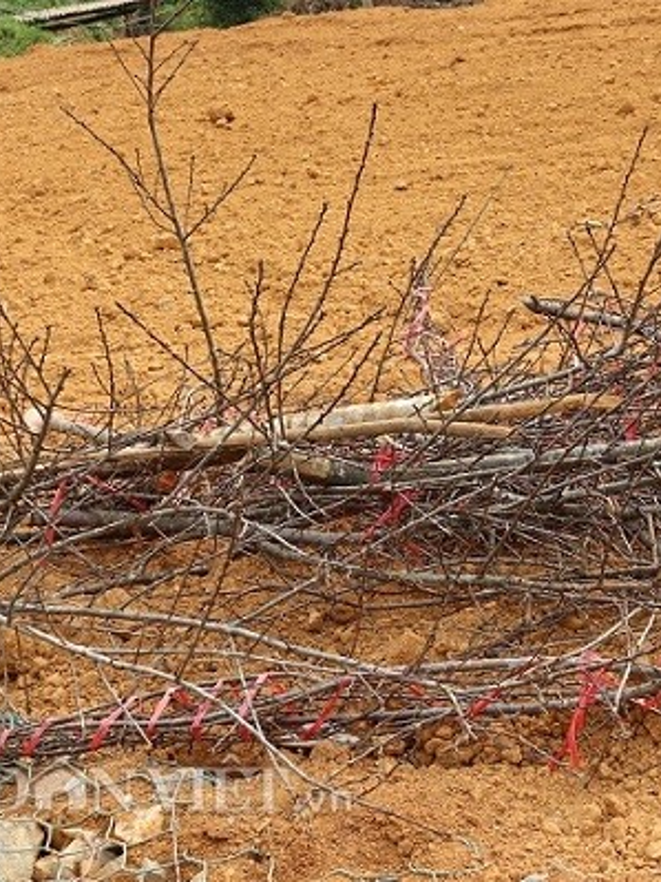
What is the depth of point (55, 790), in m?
3.346
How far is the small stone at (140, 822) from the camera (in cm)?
321.7
